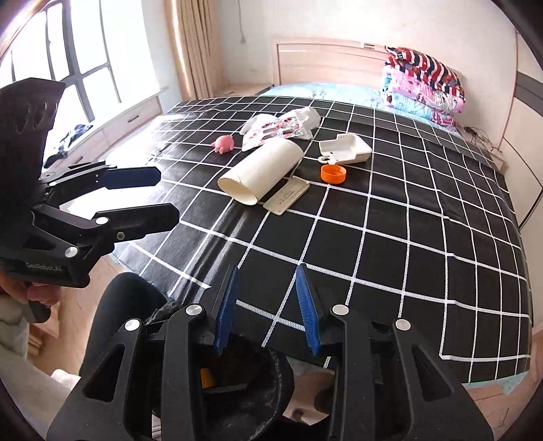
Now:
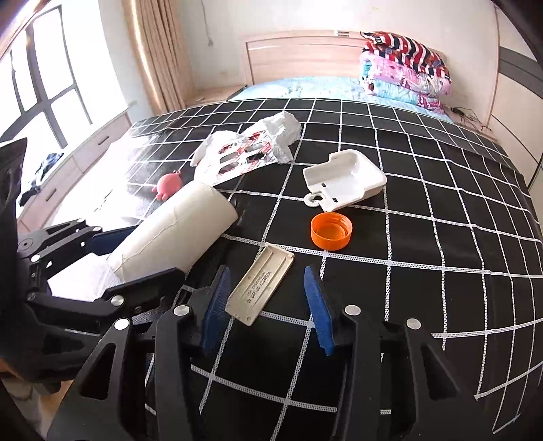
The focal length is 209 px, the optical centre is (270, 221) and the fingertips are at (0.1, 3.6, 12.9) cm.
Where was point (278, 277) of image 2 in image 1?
[299, 193]
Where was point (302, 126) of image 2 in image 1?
[321, 119]
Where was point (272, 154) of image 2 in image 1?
[300, 130]
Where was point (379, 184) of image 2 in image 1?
[366, 152]
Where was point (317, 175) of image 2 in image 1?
[328, 146]
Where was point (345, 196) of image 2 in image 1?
[344, 158]
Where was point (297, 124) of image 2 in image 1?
[318, 116]
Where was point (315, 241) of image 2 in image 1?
[322, 177]
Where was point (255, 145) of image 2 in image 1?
[288, 125]
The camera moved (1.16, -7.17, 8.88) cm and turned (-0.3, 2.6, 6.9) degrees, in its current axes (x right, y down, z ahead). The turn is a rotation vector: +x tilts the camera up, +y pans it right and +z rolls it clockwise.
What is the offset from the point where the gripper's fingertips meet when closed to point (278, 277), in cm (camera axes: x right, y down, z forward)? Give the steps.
Same point in image 1: (299, 193)
Lens distortion: small
Corrected for the turn = (299, 193) rotated by (0.3, -2.6, -6.9) degrees = (286, 189)
Parallax in y = 189 - 277 = -88 px
Pixels from centre = 189 - 221 = -32 px
Depth = (focal length * move down - pixels from centre * move ahead) / parallax = (209 * (-7.17) - (-32) * 8.88) / (-88) = (-1498.53 - (-284.16)) / (-88) = -1214.37 / (-88) = 13.8 cm
Right of the camera = (x - centre x) * depth / focal length = (278 - 270) * 13.8 / 209 = 0.5 cm
Down from the camera = (y - centre y) * depth / focal length = (277 - 221) * 13.8 / 209 = 3.7 cm
Offset = (right, down, depth) - fingertips = (0.5, 3.7, 13.8) - (0.1, 3.6, 12.9) = (0.4, 0.1, 0.9) cm
If I closed now, would that point be between the fingertips? maybe
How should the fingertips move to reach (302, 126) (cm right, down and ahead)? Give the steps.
Same point in image 1: (321, 119)
Lens distortion: too large to triangulate
Estimated depth: about 26.8 cm
Right of the camera: about 4.4 cm
Down from the camera: about -13.3 cm
Offset = (right, down, depth) - fingertips = (4.4, -13.3, 26.8) - (0.1, 3.6, 12.9) = (4.3, -16.9, 13.9) cm
If I closed now, would that point be between the fingertips? no
